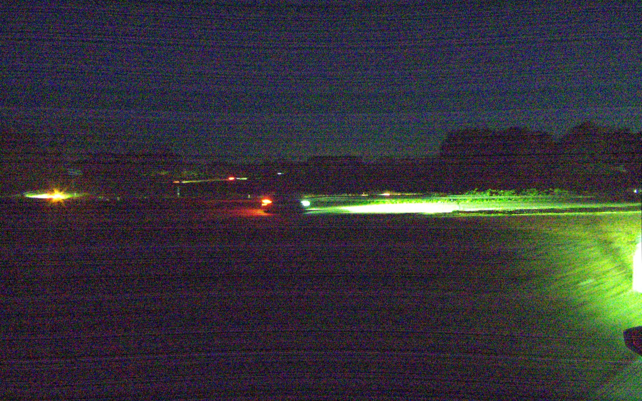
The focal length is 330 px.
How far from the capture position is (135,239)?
50.2 feet

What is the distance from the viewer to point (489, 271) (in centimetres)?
731

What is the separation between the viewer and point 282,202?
3254 cm

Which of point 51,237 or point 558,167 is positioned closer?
point 51,237

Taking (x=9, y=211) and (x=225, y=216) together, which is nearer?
(x=225, y=216)

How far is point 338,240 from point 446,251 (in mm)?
4774

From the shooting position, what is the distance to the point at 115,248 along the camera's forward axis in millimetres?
12986

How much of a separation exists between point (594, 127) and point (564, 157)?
34.6 ft

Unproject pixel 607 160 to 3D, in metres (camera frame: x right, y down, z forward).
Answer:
(63.40, -8.98, 73.38)

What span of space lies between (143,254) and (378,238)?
30.9 ft

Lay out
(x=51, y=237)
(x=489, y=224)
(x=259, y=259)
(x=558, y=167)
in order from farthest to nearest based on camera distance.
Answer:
(x=558, y=167) > (x=489, y=224) > (x=51, y=237) > (x=259, y=259)

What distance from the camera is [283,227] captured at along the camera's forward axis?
20.0m

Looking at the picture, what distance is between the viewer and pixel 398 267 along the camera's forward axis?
788 cm

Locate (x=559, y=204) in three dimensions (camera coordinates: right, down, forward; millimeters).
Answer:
(28887, 177, 40327)

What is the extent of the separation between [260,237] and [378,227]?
7828 millimetres

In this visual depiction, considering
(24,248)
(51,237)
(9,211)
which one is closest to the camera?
(24,248)

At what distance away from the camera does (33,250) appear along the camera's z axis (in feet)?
40.6

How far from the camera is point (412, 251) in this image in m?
10.7

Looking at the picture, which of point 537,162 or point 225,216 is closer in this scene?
point 225,216

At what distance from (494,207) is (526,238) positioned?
25518 millimetres

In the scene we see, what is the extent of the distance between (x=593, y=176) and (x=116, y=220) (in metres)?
92.6

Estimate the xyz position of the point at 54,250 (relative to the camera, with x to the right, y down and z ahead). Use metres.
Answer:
(-10.07, 1.71, 12.32)

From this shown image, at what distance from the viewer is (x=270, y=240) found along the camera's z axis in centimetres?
1442
